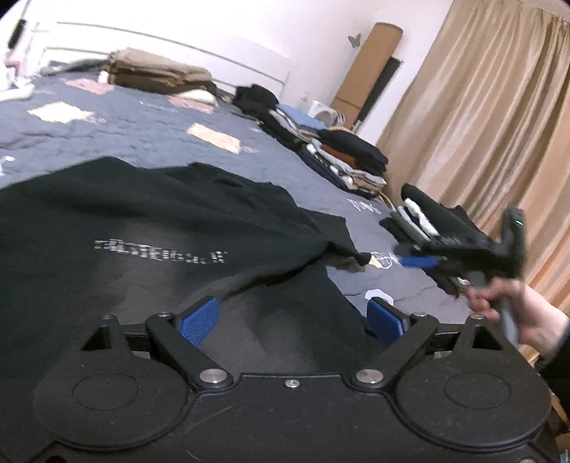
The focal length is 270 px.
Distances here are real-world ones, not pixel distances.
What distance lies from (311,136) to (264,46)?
3.172ft

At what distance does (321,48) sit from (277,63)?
1.426 feet

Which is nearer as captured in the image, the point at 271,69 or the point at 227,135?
the point at 227,135

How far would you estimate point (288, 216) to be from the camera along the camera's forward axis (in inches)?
20.16

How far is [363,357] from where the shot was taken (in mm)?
288

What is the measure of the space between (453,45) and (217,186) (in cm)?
199.4

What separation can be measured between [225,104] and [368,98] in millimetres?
1138

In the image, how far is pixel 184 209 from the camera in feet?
1.196

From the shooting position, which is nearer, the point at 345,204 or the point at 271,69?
the point at 345,204

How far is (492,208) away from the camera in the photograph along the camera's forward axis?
1168mm

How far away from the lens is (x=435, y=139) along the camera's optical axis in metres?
1.469

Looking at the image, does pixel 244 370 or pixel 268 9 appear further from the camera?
pixel 268 9

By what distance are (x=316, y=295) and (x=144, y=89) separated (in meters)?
1.275

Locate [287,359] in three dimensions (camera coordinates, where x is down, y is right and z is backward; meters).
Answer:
(0.124, -0.005, -0.245)

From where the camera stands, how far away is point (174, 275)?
26.8 centimetres

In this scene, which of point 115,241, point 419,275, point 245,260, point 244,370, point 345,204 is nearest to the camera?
point 244,370

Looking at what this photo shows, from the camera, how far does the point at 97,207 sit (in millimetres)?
258

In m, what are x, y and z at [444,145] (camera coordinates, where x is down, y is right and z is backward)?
(-0.559, 0.958, -1.414)

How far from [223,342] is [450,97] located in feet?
6.189

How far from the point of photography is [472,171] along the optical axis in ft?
4.222

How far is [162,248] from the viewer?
291 millimetres

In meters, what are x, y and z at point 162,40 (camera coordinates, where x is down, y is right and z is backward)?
(-1.139, -0.758, -1.108)

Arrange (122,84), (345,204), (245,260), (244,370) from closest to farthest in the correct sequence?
(244,370)
(245,260)
(345,204)
(122,84)
